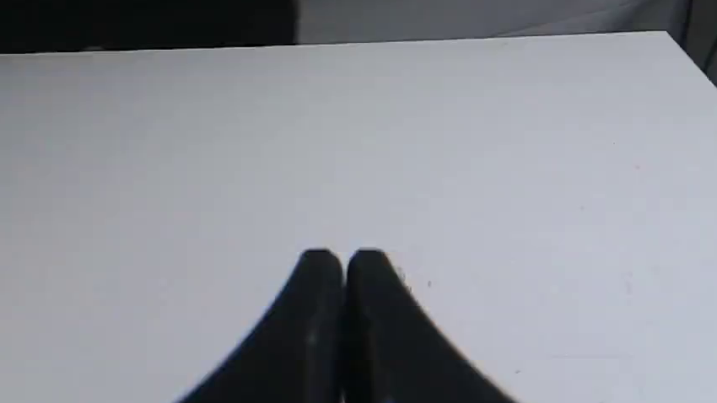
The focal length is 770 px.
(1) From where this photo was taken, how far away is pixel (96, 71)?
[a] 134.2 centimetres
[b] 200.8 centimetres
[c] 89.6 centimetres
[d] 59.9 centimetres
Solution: d
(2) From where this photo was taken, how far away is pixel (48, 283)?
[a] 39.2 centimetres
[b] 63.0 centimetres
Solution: a
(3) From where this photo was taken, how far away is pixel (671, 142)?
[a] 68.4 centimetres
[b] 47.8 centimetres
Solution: b
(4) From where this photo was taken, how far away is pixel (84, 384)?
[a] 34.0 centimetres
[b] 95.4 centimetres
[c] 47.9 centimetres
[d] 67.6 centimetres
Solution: a
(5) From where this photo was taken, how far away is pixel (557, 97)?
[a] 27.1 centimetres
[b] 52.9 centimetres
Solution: b
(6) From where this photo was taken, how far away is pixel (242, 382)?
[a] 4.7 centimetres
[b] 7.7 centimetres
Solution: b
